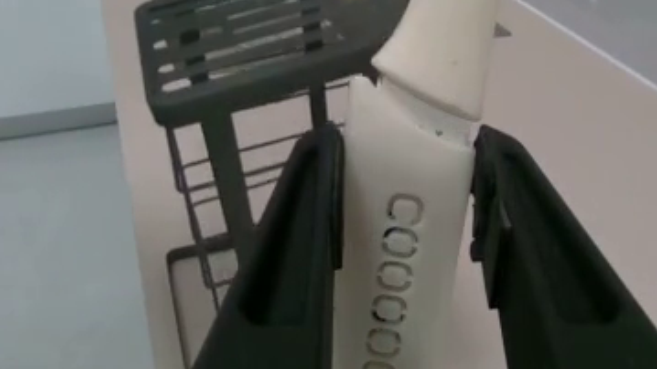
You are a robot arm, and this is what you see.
Query: Which has more distance from the camera: the surface at column 478, row 61 or the surface at column 634, row 331?
Result: surface at column 478, row 61
Query: The surface at column 646, row 181 from the surface at column 460, row 52, distance, in inches? Leave out the unit.
Result: 17.5
Query: Compute the depth of the surface at column 44, row 48 in camera coordinates. Answer in inches. Leave out the unit.
Result: 65.1
Query: Give me the range from the camera to the surface at column 648, row 15. Answer in inches. Leave out the unit.
Result: 27.5
Query: how far away is the surface at column 107, row 117 from the camera in this shot
Answer in inches. Leave out the unit.
Result: 72.3
Query: If you measured from the camera, would the surface at column 460, row 52 or the surface at column 646, row 181 be closer?
Result: surface at column 460, row 52
Query: Not the pixel distance, the real one: how far is the surface at column 107, row 117 from the surface at column 44, row 48, in inches? Leave out the unit.
Result: 10.6
